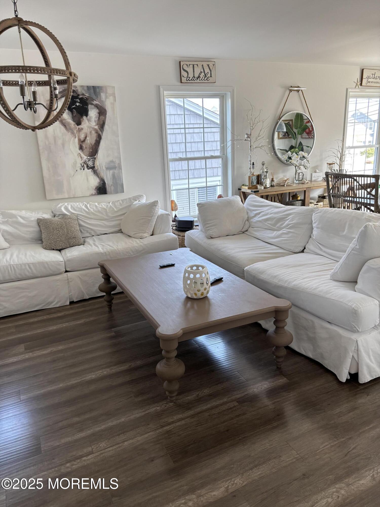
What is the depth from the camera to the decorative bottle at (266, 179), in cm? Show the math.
Opposite edges: (266, 167), (266, 188)
True span parallel to the image plane ≈ 28.7 cm
Span in the image = 188 − 167 = 21 px
Focal length ≈ 380 px
Distance from the camera = focal length × true span ÷ span in the image = 380 × 28.7 ÷ 21 = 519.3 cm
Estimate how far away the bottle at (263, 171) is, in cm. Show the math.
Opposite edges: (262, 161), (263, 185)
True span parallel to the image plane ≈ 33.7 cm
Span in the image = √((263 − 262)² + (185 − 161)²) = 24 px
Distance from the camera = focal length × true span ÷ span in the image = 380 × 33.7 ÷ 24 = 533.6 cm
